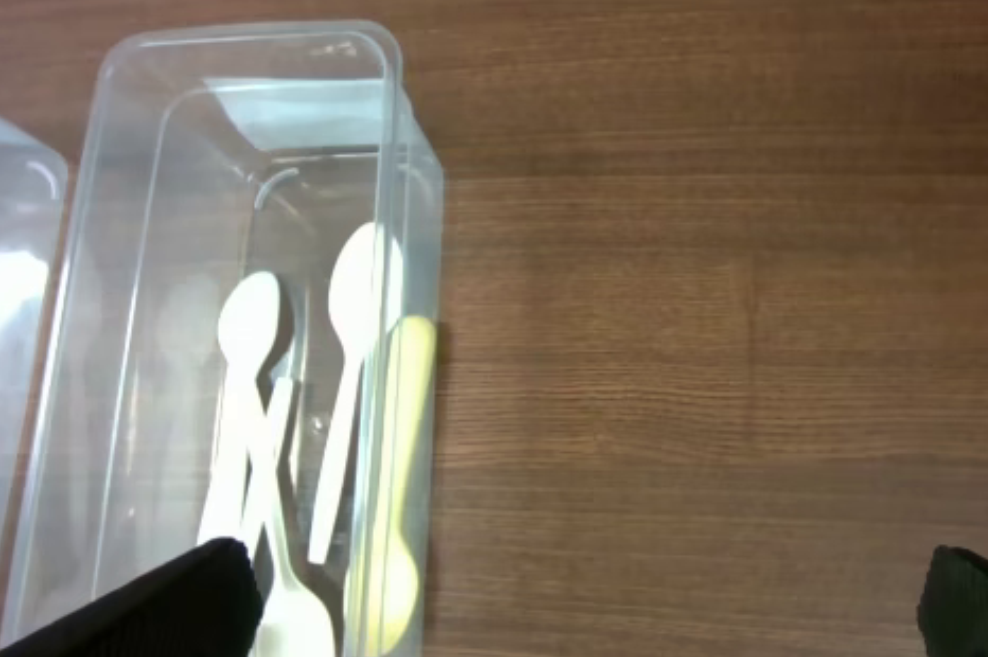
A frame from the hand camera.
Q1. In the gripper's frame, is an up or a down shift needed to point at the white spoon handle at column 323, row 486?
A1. down

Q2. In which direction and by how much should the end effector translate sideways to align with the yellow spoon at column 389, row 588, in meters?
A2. left 0.092

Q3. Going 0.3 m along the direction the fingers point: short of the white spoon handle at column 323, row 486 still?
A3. no

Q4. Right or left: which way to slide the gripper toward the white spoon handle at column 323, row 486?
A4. left

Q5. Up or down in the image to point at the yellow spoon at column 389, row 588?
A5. down

